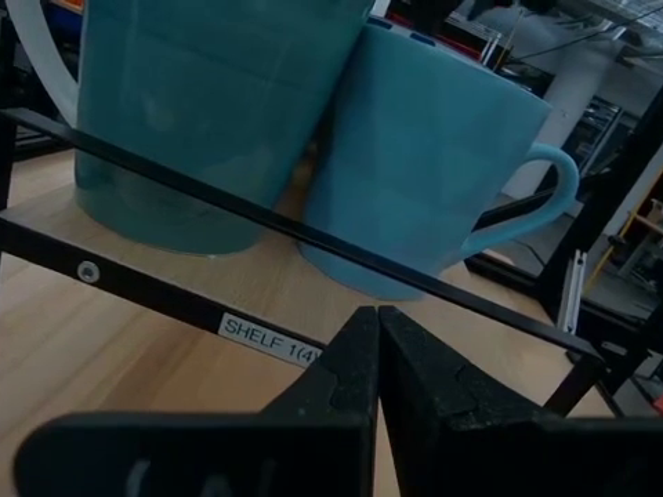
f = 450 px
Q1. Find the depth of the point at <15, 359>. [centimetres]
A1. That's 25.5 cm.

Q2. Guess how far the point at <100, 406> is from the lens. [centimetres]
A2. Around 24.9 cm.

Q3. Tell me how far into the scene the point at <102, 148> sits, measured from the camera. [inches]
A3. Maybe 5.5 in.

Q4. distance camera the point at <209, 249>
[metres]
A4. 0.168 m.

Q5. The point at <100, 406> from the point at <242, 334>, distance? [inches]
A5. Around 6.0 in.

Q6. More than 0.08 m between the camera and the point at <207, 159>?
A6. yep

